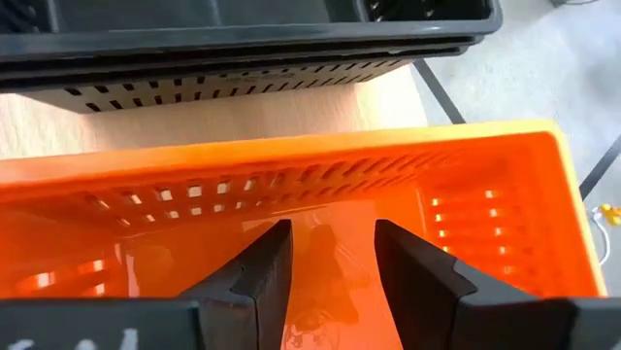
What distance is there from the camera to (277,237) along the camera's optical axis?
0.09 m

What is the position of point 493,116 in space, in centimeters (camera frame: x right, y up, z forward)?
(93.1, 30.8, 159.2)

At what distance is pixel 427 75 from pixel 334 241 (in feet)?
5.05

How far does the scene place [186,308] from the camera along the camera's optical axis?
0.115 feet

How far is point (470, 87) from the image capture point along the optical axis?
1.57m

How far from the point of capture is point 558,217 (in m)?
0.11

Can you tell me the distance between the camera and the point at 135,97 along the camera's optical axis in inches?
4.42

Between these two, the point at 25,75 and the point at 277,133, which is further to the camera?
the point at 277,133

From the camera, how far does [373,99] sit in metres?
0.17

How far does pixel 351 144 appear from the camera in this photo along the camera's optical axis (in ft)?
0.27

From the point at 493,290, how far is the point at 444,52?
91mm

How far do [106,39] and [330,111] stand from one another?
106 millimetres

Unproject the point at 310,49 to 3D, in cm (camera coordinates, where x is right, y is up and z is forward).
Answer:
(0.0, 3.8, 9.4)

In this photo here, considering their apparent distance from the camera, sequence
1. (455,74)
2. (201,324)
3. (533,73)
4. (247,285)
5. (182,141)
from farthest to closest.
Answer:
(533,73), (455,74), (182,141), (247,285), (201,324)

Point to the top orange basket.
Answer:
(320, 185)

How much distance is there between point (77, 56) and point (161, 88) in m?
0.04

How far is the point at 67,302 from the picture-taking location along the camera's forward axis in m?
0.04

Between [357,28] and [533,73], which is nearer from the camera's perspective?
[357,28]
